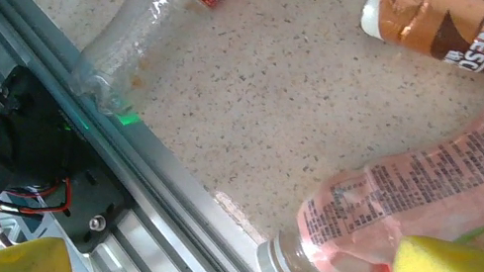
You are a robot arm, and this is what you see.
Cropping away the upper part of the picture bit by bit, which of the brown-labelled bottle near (451, 20) or the pink bottle near (432, 184) is the last to remain?
A. the brown-labelled bottle
B. the pink bottle
B. the pink bottle
Cutting away the image from the bottom up, is the pink bottle near (432, 184) gone before the brown-labelled bottle near (451, 20)?
A. no
B. yes
B. yes
